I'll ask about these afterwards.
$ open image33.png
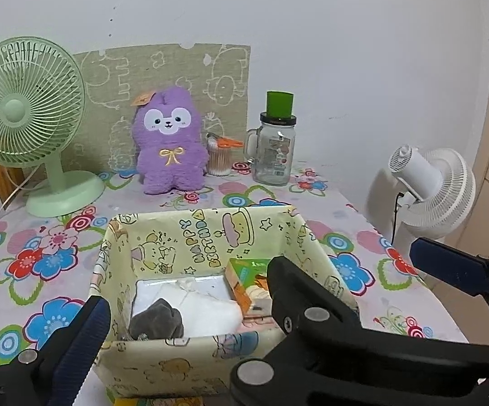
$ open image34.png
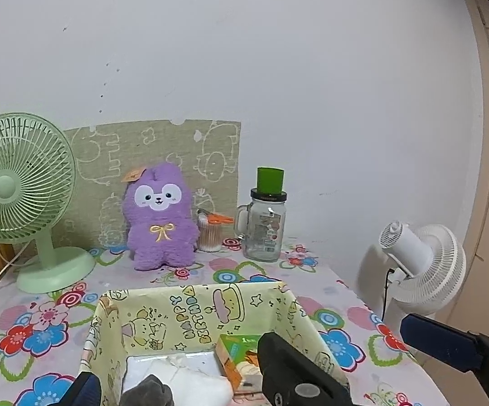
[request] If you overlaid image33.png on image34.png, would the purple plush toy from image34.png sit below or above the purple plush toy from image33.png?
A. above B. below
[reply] B.
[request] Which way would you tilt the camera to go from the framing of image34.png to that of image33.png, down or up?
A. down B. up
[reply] A.
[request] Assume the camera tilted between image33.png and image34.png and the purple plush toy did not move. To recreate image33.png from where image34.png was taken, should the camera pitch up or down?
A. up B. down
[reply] B.
